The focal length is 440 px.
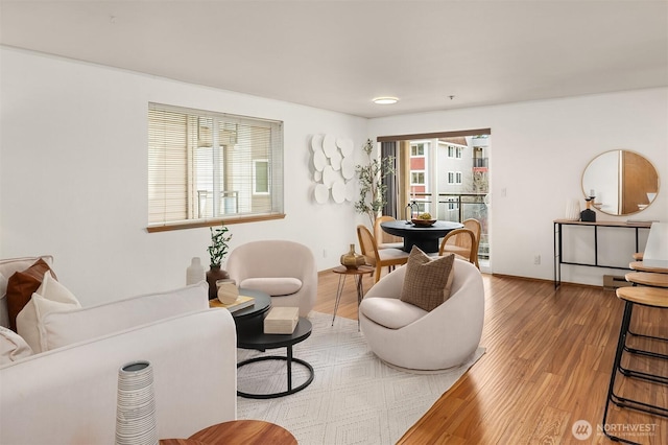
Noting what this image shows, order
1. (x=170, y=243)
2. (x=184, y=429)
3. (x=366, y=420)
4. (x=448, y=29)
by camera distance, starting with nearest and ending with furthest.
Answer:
(x=184, y=429)
(x=366, y=420)
(x=448, y=29)
(x=170, y=243)

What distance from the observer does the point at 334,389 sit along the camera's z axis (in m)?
2.87

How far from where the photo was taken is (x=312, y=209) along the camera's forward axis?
6.50 metres

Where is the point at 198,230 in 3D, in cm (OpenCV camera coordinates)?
(-151, 9, 491)

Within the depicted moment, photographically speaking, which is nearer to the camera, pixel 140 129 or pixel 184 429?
pixel 184 429

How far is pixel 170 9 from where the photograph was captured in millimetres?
2742

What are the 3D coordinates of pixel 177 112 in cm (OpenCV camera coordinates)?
(-169, -119, 477)

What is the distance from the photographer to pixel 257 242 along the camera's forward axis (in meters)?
4.45

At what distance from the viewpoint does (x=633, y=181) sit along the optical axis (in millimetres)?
5320

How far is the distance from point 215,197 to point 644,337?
14.7 feet

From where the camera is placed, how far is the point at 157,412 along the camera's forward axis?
1521 millimetres

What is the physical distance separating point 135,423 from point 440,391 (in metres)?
2.16

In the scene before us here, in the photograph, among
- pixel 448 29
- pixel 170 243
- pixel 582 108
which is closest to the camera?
pixel 448 29

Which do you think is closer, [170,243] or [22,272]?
[22,272]

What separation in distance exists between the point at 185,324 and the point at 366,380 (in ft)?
5.56

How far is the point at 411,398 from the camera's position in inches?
108

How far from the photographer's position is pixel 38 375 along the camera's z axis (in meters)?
1.26

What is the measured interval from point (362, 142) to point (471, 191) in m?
2.10

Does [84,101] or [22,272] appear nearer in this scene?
[22,272]

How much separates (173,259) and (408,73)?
10.1ft

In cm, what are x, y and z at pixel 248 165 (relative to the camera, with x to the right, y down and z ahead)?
(-110, -73, 567)

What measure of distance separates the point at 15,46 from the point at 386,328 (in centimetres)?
358

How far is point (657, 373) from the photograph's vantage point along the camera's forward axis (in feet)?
9.86
